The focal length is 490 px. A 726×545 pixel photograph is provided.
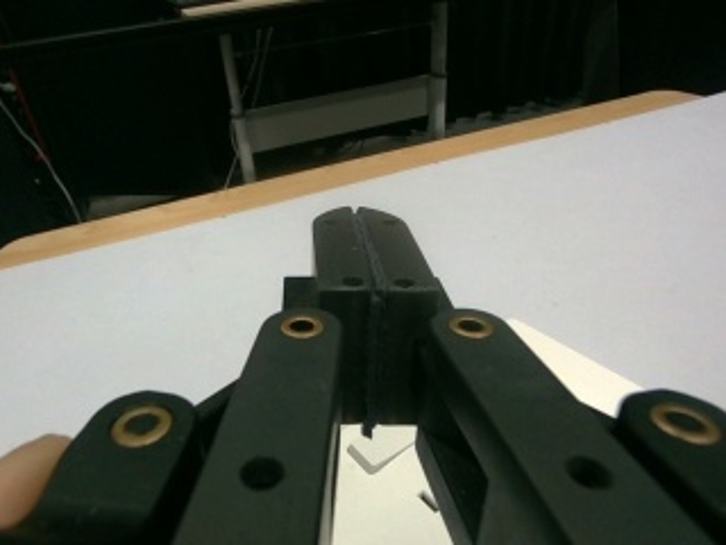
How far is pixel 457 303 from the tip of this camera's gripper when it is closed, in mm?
192

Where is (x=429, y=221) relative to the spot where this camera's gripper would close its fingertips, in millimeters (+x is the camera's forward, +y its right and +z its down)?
(269, 50, -41)

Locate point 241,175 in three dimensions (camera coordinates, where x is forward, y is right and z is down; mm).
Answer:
(2017, -509, -402)

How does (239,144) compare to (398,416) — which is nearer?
(398,416)

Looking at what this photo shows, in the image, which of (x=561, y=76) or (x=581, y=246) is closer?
(x=581, y=246)

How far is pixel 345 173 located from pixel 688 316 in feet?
1.06

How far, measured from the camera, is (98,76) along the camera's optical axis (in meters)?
1.78

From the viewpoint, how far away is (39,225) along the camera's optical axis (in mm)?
1331

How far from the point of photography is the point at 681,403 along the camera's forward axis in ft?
0.21

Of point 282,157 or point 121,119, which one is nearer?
point 121,119

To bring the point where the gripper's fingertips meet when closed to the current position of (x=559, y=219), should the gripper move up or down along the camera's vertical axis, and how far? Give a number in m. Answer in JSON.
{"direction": "up", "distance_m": 0.041}

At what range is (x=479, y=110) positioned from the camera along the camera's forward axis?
264.3 centimetres

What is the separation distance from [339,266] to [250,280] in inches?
9.67

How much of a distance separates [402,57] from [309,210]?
1.97m

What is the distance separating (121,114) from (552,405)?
7.047ft

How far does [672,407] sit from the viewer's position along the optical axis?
0.06m

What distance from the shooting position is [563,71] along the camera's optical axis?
269.5 cm

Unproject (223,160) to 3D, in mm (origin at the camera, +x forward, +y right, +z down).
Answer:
(2079, -604, -484)

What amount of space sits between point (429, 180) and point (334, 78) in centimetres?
184.3

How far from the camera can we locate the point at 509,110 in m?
2.69

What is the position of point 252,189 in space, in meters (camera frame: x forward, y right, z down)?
(0.491, -0.112, -0.084)

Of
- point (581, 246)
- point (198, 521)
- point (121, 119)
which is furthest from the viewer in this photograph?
point (121, 119)

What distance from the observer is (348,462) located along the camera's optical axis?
181 mm

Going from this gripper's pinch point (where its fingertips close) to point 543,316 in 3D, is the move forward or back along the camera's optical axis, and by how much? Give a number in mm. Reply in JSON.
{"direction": "forward", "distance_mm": 169}

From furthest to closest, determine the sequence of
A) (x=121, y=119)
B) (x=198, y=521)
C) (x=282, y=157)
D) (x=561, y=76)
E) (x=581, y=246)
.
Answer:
(x=561, y=76), (x=282, y=157), (x=121, y=119), (x=581, y=246), (x=198, y=521)

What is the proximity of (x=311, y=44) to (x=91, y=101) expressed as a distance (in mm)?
902

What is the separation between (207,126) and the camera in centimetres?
199.5
